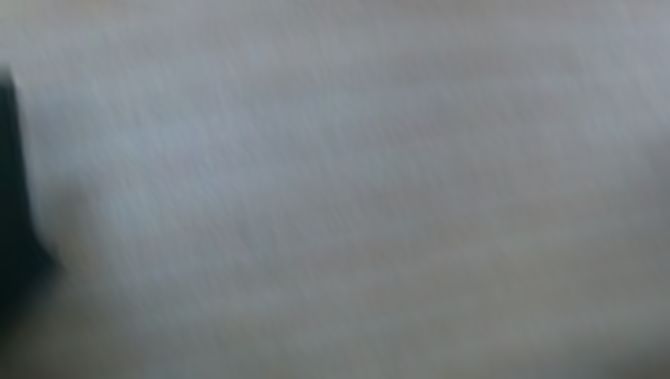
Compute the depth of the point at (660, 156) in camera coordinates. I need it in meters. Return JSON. {"answer_m": 0.104}
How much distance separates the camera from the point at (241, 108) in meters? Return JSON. {"answer_m": 0.107}
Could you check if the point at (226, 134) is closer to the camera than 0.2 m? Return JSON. {"answer": true}
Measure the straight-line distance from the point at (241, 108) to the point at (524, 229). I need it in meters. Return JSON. {"answer_m": 0.040}
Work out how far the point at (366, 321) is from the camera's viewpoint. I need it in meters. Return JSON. {"answer_m": 0.098}
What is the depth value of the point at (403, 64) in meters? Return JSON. {"answer_m": 0.109}
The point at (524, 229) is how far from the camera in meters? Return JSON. {"answer_m": 0.101}
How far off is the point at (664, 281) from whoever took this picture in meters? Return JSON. {"answer_m": 0.099}
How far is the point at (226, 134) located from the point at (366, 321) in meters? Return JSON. {"answer_m": 0.030}
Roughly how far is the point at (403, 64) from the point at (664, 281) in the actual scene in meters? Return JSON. {"answer_m": 0.043}
